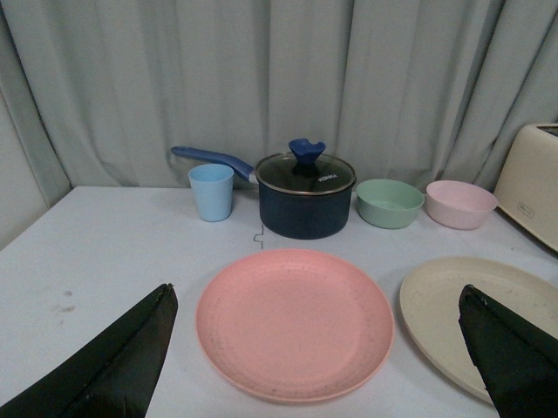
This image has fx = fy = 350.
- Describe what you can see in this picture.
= An open black gripper faces a white table holding two plates, two small bowls, a blue cup, a dark blue pot with a glass lid and part of a cream-coloured appliance, with a grey curtain behind.
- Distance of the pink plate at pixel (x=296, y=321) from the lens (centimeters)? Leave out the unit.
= 42.8
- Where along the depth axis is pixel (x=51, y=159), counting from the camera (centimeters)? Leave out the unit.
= 64.9
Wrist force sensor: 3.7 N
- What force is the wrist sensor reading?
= 3.7 N
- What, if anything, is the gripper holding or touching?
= Nothing, it's empty
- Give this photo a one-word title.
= Tableware
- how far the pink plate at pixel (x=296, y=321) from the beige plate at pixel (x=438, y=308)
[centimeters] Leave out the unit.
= 18.1
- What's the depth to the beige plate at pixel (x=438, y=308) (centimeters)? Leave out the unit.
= 43.7
